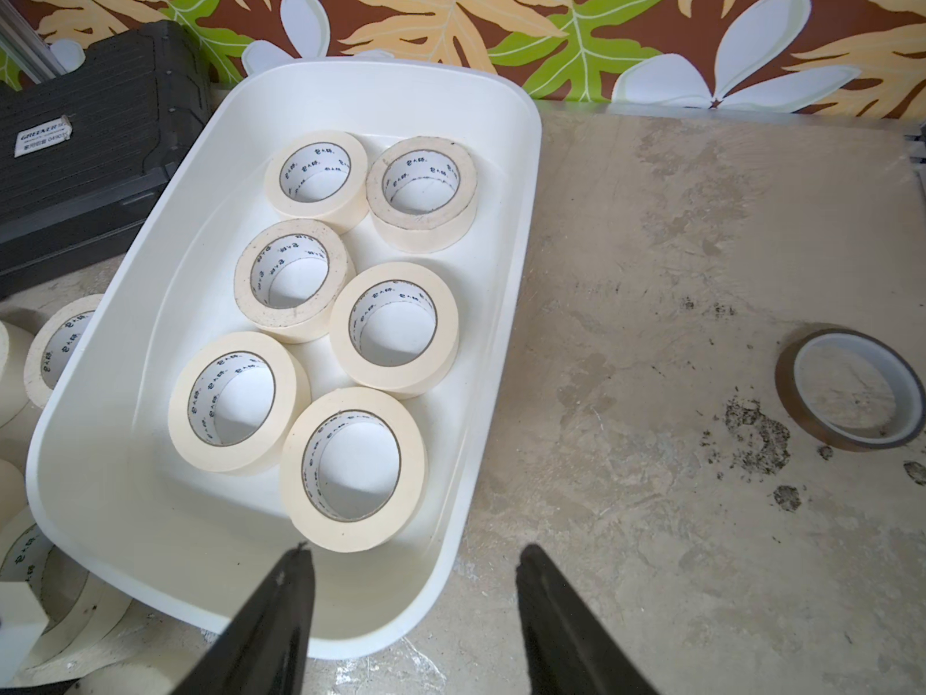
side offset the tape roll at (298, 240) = 11.8 centimetres to the left
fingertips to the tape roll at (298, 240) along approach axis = 34.4 centimetres
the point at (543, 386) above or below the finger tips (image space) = above
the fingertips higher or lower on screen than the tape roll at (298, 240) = lower
